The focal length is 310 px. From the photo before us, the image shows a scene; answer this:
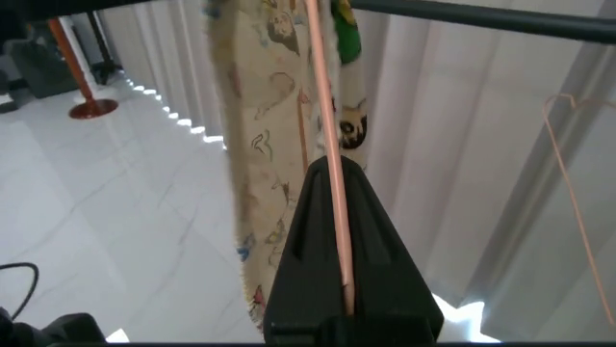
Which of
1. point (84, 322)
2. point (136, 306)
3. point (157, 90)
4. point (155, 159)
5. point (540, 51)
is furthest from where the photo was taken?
point (157, 90)

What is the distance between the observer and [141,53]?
258.1 cm

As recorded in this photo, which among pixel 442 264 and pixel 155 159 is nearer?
pixel 442 264

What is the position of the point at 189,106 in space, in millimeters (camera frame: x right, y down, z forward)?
(-820, -467, 2215)

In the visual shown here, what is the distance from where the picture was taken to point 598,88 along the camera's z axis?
2.130ft

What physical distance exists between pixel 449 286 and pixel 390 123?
2.103ft

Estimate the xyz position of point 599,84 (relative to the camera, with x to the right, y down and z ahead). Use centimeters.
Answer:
(62.6, -18.5, 64.7)

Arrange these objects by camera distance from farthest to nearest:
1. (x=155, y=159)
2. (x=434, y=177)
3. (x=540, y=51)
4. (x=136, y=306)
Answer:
(x=155, y=159) → (x=136, y=306) → (x=434, y=177) → (x=540, y=51)

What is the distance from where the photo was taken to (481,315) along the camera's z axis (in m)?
1.094

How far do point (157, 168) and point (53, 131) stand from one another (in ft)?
3.853

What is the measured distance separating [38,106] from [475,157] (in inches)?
139.07

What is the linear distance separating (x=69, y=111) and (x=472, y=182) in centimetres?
315.5

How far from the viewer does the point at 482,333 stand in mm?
1083

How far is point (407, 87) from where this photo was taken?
0.979 metres

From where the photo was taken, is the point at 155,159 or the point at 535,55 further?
the point at 155,159

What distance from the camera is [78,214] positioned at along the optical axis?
1722mm

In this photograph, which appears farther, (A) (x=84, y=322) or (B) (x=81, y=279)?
(B) (x=81, y=279)

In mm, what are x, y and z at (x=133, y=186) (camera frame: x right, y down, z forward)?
(-1036, 89, 1876)

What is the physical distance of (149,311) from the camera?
1265mm

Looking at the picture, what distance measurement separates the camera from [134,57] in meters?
2.769

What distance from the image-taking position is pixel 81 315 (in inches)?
18.31

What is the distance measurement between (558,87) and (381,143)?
541 mm

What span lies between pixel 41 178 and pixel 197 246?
1296mm
